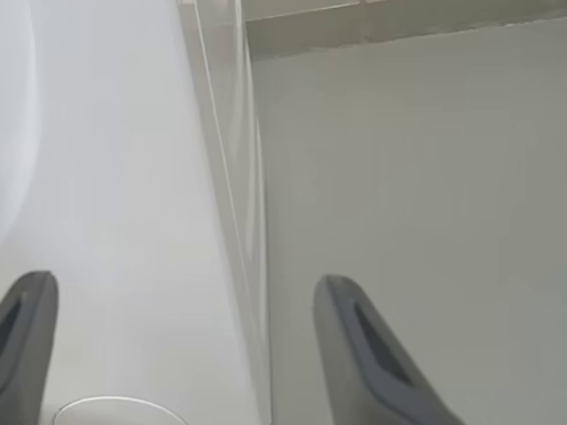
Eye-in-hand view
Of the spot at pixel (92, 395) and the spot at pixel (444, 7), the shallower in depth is the spot at pixel (92, 395).
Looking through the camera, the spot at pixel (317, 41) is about 1.03 meters away.
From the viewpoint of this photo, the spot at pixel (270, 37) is 1.02 meters away.
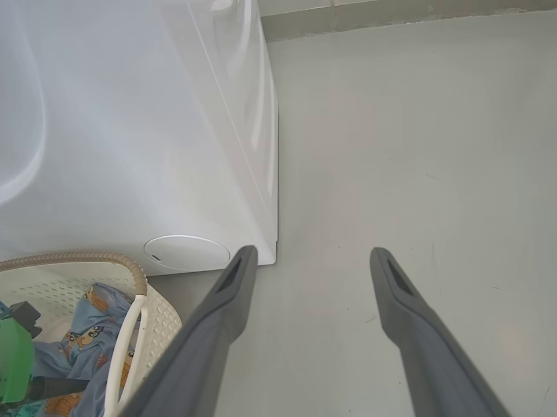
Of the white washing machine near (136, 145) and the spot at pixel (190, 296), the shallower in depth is the white washing machine near (136, 145).
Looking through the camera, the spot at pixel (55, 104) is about 0.20 meters away.
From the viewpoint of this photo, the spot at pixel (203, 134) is 0.22 meters away.
